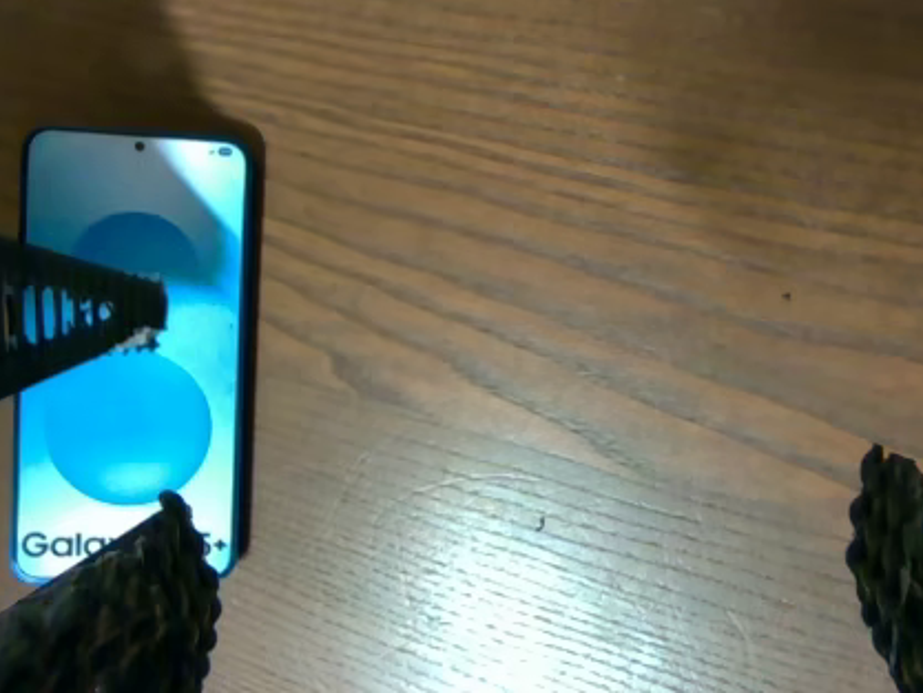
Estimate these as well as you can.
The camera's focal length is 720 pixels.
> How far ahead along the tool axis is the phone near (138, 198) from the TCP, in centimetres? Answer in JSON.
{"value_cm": 16.6}
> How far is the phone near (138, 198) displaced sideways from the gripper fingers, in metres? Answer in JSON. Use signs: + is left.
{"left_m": 0.129}
